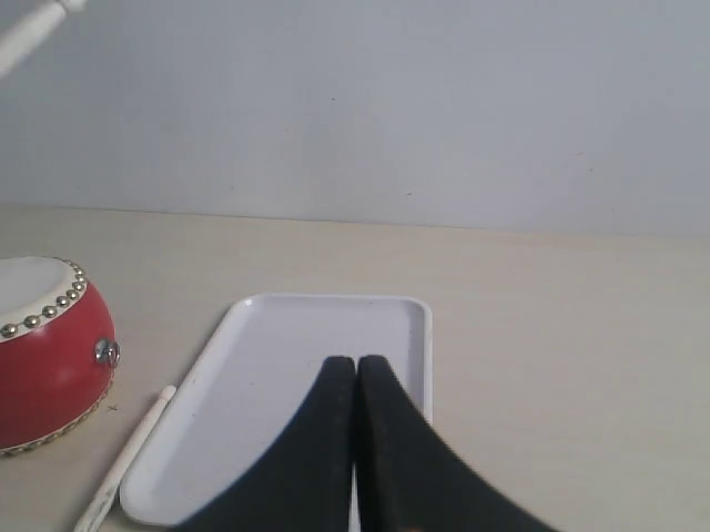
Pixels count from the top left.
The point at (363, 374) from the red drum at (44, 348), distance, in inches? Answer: ~13.5 inches
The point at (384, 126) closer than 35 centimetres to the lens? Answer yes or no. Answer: no
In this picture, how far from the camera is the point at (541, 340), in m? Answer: ~0.477 metres
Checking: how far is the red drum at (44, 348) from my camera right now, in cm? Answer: ~37.2 centimetres
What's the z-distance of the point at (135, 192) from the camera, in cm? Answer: ~79.3 centimetres
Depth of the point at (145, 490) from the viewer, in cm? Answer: ~35.5 centimetres
